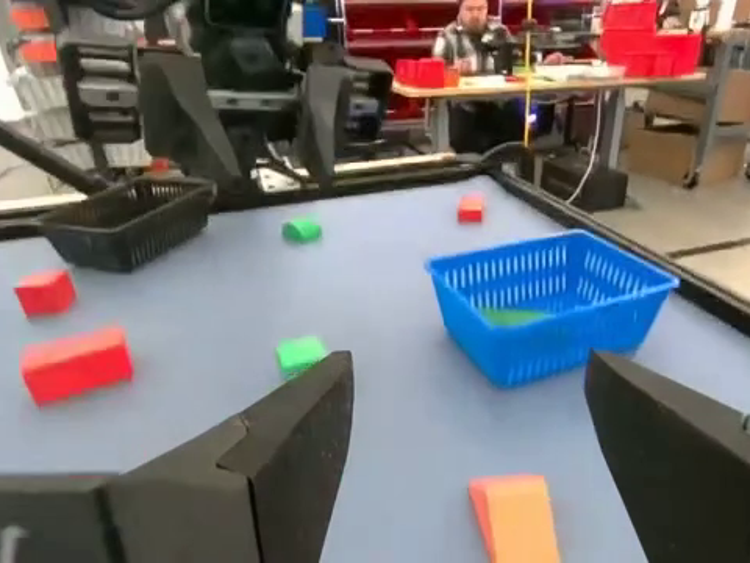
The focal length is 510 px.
Which way would a fan aimed from the green block @ (302, 352) at the cube @ (46, 290) push the air, right or left as seen by the camera?
Answer: Left.
If each had a box made to fit it snugly and you swapped their boxes, which would not fit in its new box, the cube @ (46, 290) or the blue tray @ (580, 291)?
Answer: The blue tray.
To push the cube @ (46, 290) away from the green block @ (302, 352), which side of the cube @ (46, 290) does my hand go on, left or right, from the camera's view?
Answer: Right.
